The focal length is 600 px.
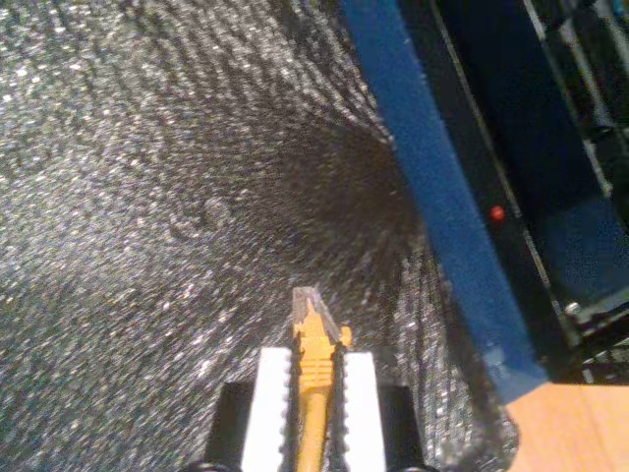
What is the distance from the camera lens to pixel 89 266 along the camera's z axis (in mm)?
363

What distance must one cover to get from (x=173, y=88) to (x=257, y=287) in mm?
144

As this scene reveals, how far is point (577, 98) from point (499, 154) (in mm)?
102

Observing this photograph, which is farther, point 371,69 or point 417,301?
point 371,69

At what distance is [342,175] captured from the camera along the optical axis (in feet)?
1.424

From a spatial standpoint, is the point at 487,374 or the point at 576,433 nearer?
the point at 487,374

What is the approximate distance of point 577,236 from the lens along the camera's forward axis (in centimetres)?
42.7

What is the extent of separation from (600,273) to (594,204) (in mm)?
59

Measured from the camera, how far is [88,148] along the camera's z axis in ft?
1.232

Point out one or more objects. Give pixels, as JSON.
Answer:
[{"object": "thin yellow-orange network cable", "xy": [313, 394]}, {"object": "clear-yellowish plastic plug", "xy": [307, 304]}]

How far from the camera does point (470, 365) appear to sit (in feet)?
1.407

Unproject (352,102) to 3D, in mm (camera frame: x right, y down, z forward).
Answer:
(23, -98, 449)

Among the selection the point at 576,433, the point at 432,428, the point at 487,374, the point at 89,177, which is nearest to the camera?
the point at 89,177

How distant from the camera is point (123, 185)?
0.379 metres

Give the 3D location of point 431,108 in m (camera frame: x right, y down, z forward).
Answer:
(0.094, -0.107, 0.515)

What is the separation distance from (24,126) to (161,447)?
0.688 ft

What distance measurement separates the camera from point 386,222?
43.8 cm

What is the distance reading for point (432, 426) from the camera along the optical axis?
0.404 metres
